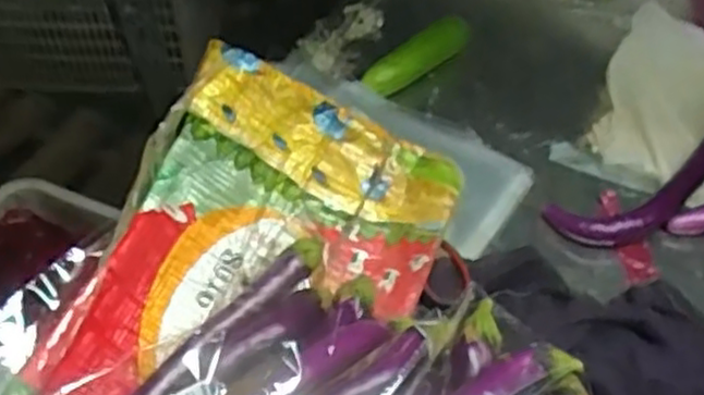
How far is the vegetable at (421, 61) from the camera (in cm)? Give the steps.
Endpoints: (371, 89), (467, 22)
Actual size ~ 11.4 cm
Size in the image = sqrt((467 - 371)**2 + (89 - 22)**2) = 117 px
Focal length ~ 790 px
Distance from the camera = focal length * actual size / size in the image = 790 * 11.4 / 117 = 77.0 cm
